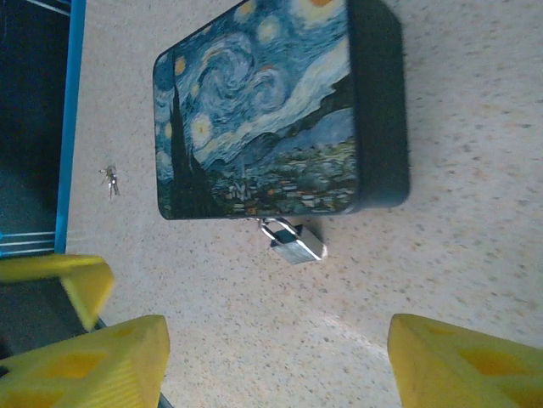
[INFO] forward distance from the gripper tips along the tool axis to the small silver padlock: 128mm
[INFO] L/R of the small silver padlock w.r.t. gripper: right
